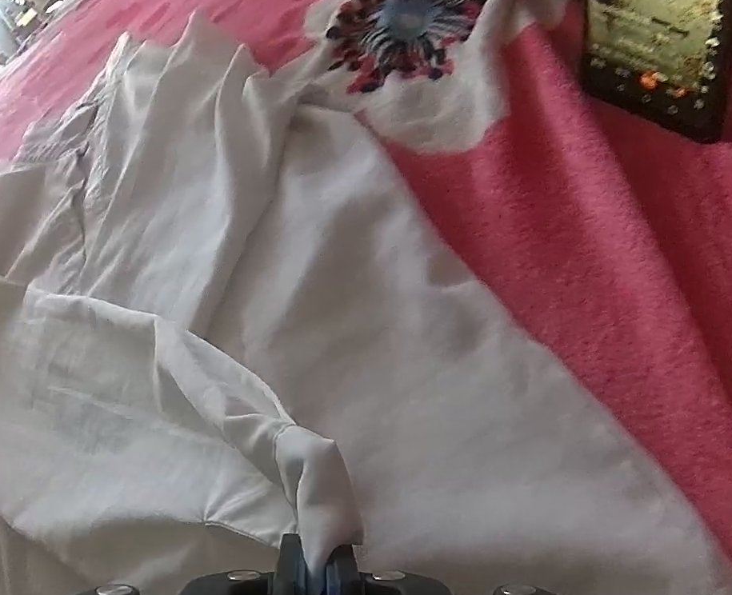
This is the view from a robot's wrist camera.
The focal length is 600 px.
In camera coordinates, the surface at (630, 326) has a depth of 7.3 inches.
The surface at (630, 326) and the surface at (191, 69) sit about 13.0 inches from each other.
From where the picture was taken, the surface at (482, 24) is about 11.3 inches away.
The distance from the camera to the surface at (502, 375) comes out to 7.8 inches.
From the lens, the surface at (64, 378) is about 10.0 inches away.
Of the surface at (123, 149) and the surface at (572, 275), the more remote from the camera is the surface at (123, 149).
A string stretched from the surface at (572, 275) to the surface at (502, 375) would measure 1.8 inches.
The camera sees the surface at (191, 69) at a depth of 15.0 inches.
